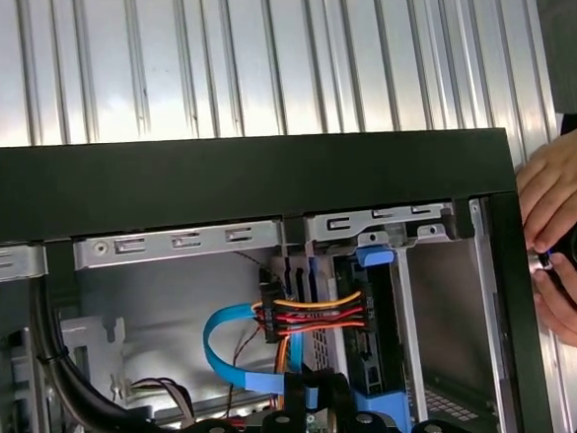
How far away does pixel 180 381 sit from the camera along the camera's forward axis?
0.314 meters

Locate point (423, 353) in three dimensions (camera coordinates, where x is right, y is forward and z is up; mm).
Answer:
(106, 300, -107)

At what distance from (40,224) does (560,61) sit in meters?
2.043

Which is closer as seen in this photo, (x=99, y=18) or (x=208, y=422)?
(x=208, y=422)

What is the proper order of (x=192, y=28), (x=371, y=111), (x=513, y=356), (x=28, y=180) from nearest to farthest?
1. (x=28, y=180)
2. (x=513, y=356)
3. (x=192, y=28)
4. (x=371, y=111)

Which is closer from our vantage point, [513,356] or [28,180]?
[28,180]

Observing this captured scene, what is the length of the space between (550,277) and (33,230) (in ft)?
1.505

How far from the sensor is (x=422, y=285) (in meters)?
0.286

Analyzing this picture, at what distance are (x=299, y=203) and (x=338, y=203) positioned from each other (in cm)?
1.9

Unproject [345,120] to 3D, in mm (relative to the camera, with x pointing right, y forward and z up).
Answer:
(56, 381, 93)

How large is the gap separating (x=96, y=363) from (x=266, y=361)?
0.464 ft

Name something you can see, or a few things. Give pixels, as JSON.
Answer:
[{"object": "light blue flat cable", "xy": [210, 339]}]

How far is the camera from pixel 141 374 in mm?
306

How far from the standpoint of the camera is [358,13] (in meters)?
0.397

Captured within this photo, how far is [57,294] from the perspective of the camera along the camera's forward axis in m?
0.149

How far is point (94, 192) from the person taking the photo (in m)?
0.151

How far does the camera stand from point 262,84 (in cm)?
36.2

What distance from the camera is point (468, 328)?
23.9 cm
